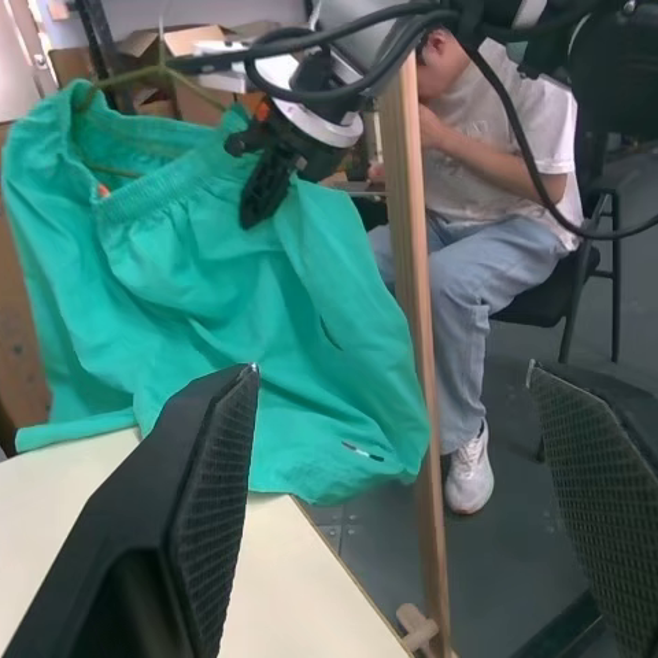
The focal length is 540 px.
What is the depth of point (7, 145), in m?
0.382
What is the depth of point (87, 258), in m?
0.406
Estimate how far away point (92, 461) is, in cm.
37.2
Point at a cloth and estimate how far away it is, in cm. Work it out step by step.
Position in the image: (155, 295)
Edge pixels: (21, 259), (407, 330)
Size in pixels = sqrt((407 - 21)**2 + (330 - 259)**2) = 392 px
Actual size ~ 29.1 cm
Distance = focal length * actual size / size in pixels = 540 * 29.1 / 392 = 40.1 cm
